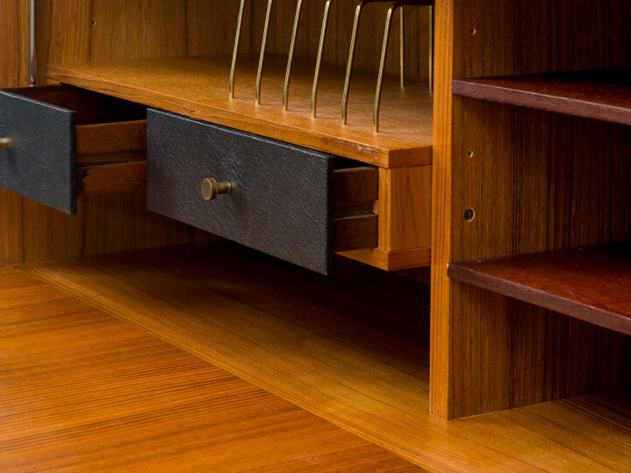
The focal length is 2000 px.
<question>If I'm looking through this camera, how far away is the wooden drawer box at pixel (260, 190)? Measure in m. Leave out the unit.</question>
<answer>1.56</answer>
